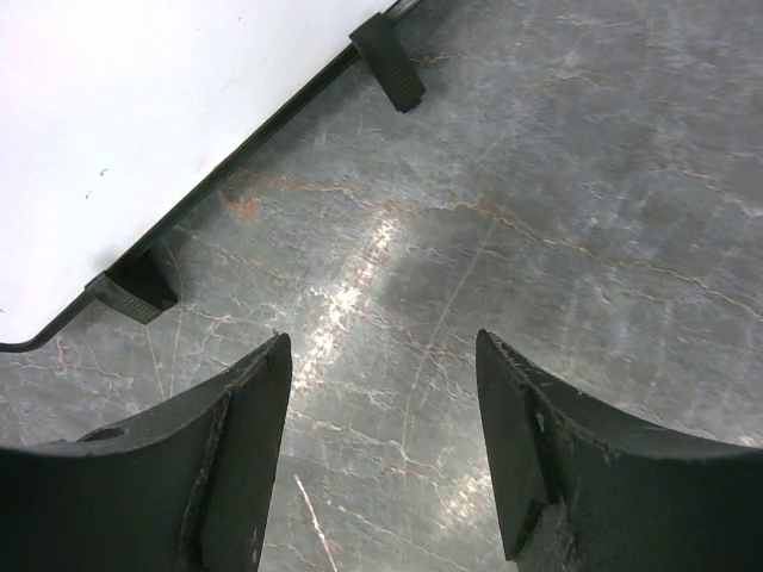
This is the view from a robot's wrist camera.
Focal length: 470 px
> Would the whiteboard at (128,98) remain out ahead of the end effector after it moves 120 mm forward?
no
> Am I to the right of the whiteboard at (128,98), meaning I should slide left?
yes
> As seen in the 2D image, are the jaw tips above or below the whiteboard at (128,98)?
below
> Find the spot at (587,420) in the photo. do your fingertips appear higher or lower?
higher
